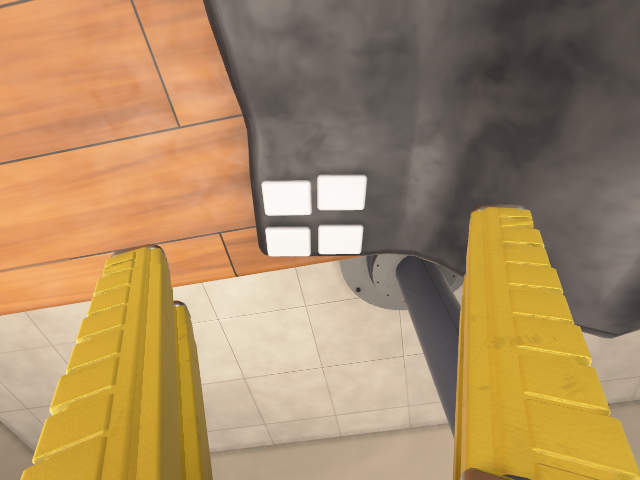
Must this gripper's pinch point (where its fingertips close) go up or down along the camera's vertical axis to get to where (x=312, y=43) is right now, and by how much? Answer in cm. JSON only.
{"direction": "up", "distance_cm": 16.6}

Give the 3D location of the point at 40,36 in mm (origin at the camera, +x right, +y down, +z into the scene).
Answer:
(-263, -191, 316)

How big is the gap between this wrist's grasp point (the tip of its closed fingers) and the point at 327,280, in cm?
126.4

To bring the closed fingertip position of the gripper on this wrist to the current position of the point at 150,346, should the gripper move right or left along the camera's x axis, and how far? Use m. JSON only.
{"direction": "left", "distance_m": 0.043}

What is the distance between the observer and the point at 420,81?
0.285m

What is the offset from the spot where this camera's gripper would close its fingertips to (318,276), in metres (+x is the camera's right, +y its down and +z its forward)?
(-0.006, 0.139, 1.243)

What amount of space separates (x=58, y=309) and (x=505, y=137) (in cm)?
178.5

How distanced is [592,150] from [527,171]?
0.045m

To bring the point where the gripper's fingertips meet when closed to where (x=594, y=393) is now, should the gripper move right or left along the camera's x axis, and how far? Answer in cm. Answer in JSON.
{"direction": "right", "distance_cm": 5.0}

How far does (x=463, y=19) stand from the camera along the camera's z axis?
0.245 metres

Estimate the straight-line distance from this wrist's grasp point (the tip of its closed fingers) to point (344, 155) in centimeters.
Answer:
20.6

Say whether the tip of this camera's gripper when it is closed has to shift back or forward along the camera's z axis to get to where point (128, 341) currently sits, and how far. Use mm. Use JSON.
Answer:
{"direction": "back", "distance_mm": 59}

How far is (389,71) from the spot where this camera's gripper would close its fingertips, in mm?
209

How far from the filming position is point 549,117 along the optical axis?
25.2 cm

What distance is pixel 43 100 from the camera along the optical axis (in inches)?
13.53

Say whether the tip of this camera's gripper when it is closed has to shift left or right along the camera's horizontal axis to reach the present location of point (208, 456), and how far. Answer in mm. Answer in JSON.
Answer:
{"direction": "left", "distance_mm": 33}

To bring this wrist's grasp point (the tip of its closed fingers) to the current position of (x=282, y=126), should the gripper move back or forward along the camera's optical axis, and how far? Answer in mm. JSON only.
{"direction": "forward", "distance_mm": 168}

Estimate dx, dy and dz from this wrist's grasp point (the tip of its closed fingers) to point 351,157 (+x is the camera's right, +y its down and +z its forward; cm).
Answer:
(3.1, -9.3, 18.3)

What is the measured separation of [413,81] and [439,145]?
67 mm

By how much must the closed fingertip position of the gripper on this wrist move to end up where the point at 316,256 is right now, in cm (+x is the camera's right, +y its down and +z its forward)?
(-0.4, 1.0, 29.5)
